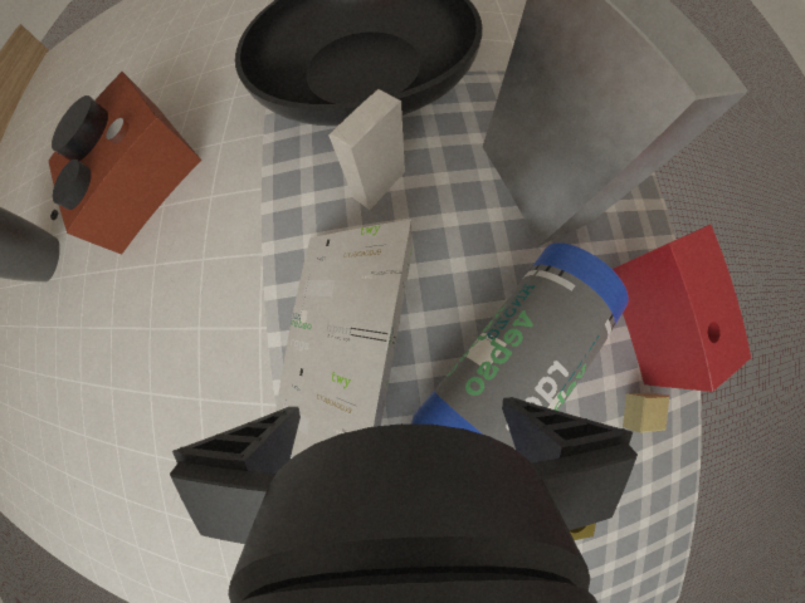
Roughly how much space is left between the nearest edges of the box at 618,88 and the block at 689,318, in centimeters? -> 3
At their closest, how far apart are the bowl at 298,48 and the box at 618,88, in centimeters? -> 3
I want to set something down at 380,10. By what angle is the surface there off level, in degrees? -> 35
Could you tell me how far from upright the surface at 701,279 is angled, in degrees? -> 90
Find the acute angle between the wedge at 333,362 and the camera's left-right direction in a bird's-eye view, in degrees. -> 80
